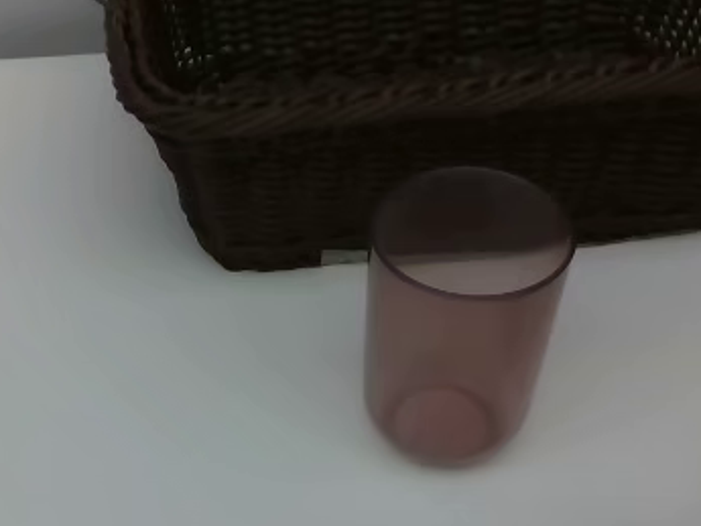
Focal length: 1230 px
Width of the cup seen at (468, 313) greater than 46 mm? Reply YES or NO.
YES.

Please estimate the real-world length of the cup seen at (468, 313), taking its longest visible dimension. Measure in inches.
Based on the photo, the length of the cup seen at (468, 313) is estimated at 4.4 in.

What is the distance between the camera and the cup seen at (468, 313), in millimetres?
The depth of the cup seen at (468, 313) is 406 mm.

